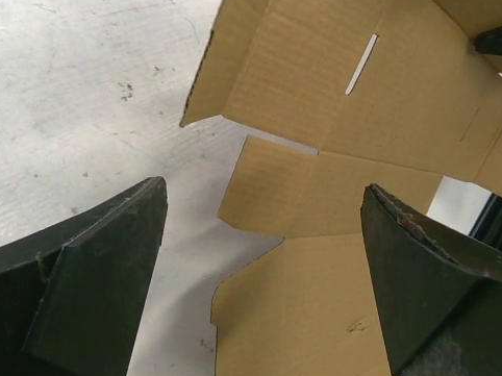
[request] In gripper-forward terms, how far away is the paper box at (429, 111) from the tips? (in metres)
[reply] The paper box at (429, 111): 0.092 m.
